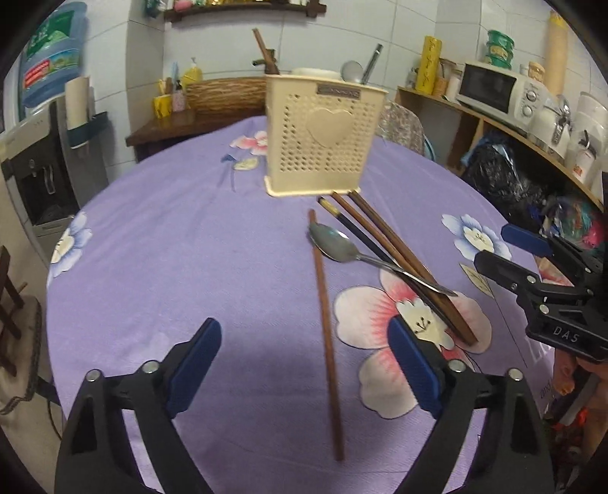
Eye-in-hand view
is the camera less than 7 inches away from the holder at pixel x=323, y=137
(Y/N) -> N
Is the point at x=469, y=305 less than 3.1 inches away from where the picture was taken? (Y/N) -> N
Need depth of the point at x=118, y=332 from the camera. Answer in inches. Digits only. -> 5.4
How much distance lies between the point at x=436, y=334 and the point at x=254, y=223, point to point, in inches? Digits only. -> 8.4
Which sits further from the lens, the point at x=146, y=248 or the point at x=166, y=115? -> point at x=166, y=115
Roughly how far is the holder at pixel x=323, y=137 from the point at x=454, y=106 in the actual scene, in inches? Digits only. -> 36.4
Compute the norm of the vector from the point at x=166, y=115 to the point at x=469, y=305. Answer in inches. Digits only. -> 46.7
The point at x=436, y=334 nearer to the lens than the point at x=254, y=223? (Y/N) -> Y
